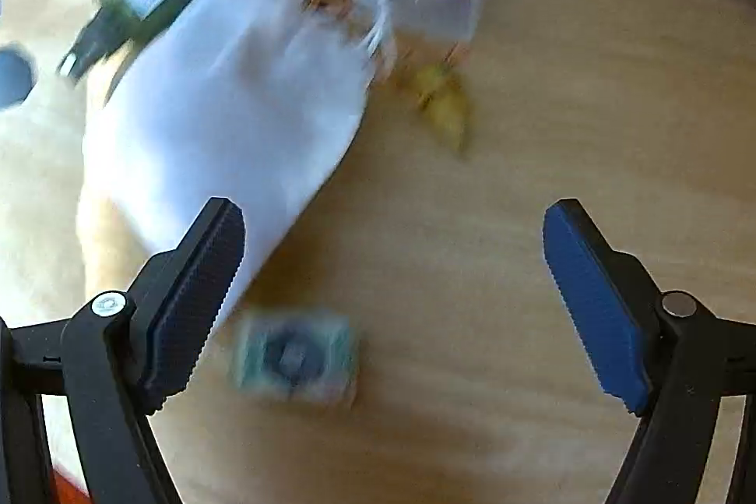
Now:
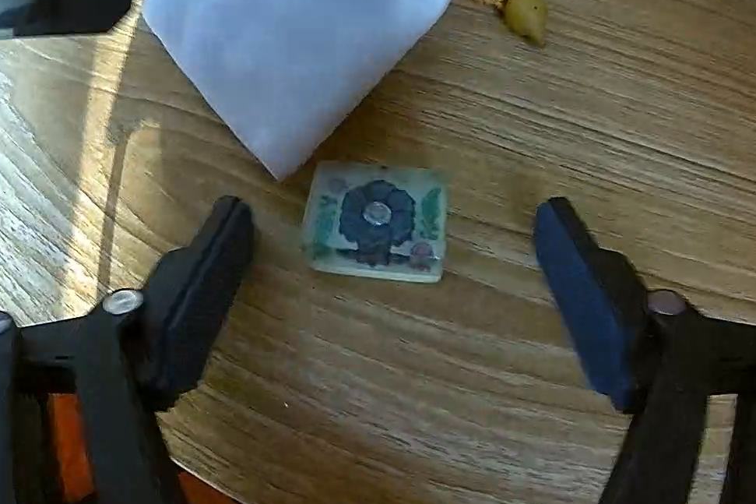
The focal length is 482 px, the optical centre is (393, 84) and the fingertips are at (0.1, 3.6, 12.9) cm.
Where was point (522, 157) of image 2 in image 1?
[440, 278]
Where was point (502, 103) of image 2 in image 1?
[422, 221]
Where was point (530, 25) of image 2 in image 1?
[449, 134]
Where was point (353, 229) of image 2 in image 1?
[274, 368]
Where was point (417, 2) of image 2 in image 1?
[322, 144]
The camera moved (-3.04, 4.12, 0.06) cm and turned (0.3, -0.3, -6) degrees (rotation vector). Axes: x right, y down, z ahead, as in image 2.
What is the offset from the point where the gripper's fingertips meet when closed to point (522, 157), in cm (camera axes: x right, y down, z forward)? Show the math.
Same point in image 1: (440, 278)
Lens distortion: too large to triangulate
Depth by eye ≈ 14.2 cm
Right of the camera = (x − centre x) × depth ÷ focal length = (522 − 393) × 14.2 ÷ 482 = 3.8 cm
Down from the camera = (y − centre y) × depth ÷ focal length = (157 − 84) × 14.2 ÷ 482 = 2.2 cm
Offset = (right, down, depth) − fingertips = (3.8, 2.2, 14.2) − (0.1, 3.6, 12.9) = (3.7, -1.4, 1.3) cm
Would the fingertips close on that exact spot? no
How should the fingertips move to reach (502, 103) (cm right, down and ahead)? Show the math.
Same point in image 1: (422, 221)
Lens distortion: small
With the camera's turn undone = (422, 221) rotated by (-0.3, 0.3, 6) degrees = (410, 226)
Shift in y = 226 − 103 = 123 px
Pixels from centre = 226 − 84 = 142 px
Depth = (focal length × move down − pixels from centre × move ahead) ÷ shift = (482 × 4.12 − 142 × 0.06) ÷ 123 = (1985.84 − 8.52) ÷ 123 = 1977.32 ÷ 123 = 16.1 cm
Right of the camera = (x − centre x) × depth ÷ focal length = (502 − 393) × 16.1 ÷ 482 = 3.6 cm
Down from the camera = (y − centre y) × depth ÷ focal length = (103 − 84) × 16.1 ÷ 482 = 0.6 cm
Offset = (right, down, depth) − fingertips = (3.6, 0.6, 16.1) − (0.1, 3.6, 12.9) = (3.5, -3.0, 3.2) cm
Would the fingertips close on that exact spot? no
